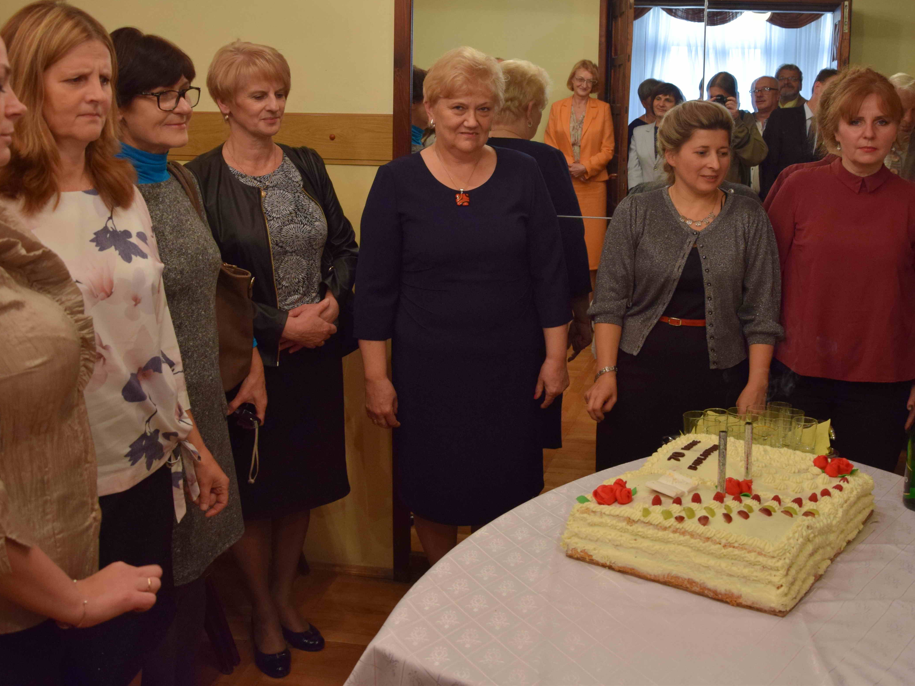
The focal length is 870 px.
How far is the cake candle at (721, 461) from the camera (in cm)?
148.3
